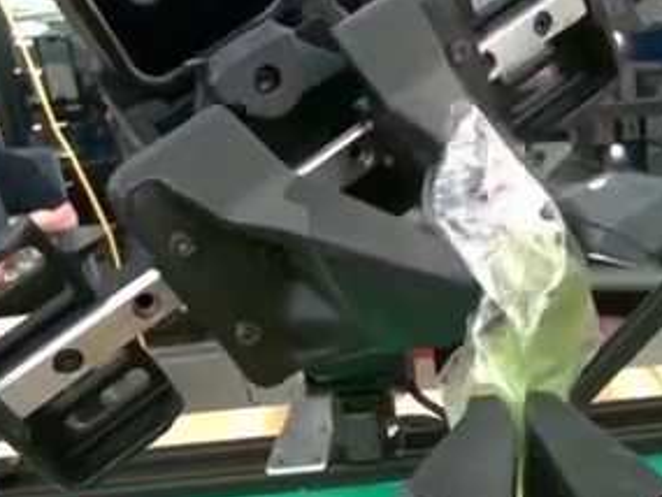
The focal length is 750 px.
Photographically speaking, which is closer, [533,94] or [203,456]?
[533,94]

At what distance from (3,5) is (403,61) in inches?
135.71

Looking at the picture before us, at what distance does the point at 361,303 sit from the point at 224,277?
41 mm

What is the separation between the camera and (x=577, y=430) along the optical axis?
8.8 cm

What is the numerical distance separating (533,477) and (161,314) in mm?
112

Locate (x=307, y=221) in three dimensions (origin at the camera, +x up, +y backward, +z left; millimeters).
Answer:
(5, -139, 4)

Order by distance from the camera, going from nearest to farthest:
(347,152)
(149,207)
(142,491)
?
(149,207) → (347,152) → (142,491)

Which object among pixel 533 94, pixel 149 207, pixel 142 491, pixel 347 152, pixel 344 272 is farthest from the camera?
pixel 142 491

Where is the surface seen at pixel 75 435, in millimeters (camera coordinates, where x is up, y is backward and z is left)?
(-45, -185, 60)

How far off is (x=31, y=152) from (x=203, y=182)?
2821mm

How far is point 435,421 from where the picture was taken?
2.173ft

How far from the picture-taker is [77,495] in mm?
649

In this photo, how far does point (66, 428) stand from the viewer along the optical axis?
0.603ft

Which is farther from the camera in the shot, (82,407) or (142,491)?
(142,491)

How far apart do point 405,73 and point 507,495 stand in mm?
108

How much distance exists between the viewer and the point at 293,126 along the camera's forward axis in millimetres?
186

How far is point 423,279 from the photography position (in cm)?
11.9

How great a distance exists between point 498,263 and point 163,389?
4.35 inches

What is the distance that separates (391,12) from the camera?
6.59 inches

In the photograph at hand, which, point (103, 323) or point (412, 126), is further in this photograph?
point (103, 323)

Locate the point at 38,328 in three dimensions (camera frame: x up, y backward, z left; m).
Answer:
(-0.018, -0.177, 0.065)

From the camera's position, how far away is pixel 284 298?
0.550 ft

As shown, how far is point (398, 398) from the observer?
2.182 ft
